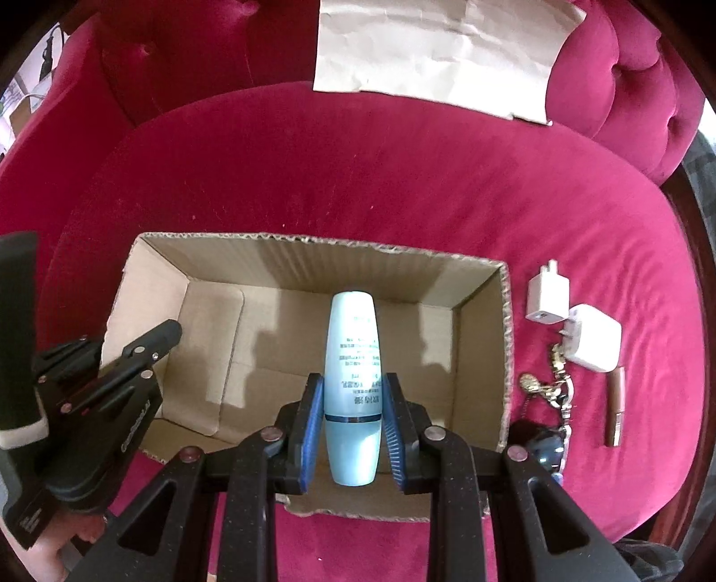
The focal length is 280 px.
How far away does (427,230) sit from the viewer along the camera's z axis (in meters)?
0.195

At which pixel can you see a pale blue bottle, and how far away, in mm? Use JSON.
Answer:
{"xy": [353, 358], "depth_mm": 114}

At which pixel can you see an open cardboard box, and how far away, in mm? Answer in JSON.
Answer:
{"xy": [394, 264], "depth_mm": 128}

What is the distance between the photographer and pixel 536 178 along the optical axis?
209 mm

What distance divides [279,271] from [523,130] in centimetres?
31.9

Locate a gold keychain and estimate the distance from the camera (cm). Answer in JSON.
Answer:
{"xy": [552, 388], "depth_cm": 15.6}

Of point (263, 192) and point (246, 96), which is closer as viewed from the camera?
point (263, 192)

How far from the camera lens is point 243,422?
159mm

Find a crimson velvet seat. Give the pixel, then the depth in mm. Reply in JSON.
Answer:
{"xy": [358, 170], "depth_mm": 210}

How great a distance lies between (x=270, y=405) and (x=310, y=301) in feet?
0.238

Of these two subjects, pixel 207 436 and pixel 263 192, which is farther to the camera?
pixel 263 192

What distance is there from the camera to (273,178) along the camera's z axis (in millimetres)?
211

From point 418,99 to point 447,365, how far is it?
28.5cm

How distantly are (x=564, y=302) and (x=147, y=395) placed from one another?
0.260 m

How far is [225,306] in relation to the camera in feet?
0.591

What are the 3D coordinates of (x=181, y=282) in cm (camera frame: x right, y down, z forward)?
(-12.9, -2.0, 17.6)

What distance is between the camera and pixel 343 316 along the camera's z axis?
12.1 centimetres

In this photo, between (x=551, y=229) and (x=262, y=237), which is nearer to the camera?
(x=262, y=237)

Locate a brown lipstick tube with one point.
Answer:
[615, 405]

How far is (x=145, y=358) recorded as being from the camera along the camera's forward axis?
0.407 feet

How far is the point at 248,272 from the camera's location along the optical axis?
0.162m

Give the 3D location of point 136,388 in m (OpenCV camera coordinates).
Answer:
(-0.106, 0.038, 0.099)
